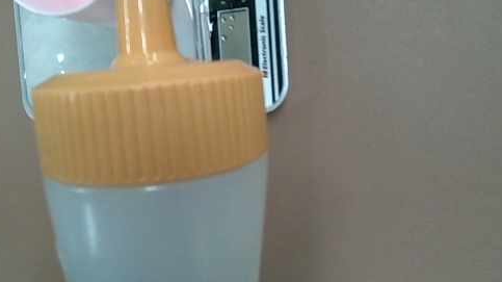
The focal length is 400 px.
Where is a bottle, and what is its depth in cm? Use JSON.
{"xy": [153, 141], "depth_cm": 7.3}
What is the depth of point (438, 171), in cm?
26.8
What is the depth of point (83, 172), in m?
0.08
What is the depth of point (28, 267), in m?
0.36
